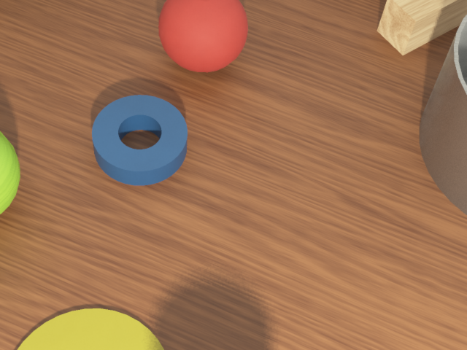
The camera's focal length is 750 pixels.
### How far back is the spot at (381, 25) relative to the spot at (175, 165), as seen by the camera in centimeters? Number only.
9.6

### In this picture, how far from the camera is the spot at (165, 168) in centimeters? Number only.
54.4

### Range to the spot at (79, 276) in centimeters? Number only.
50.9

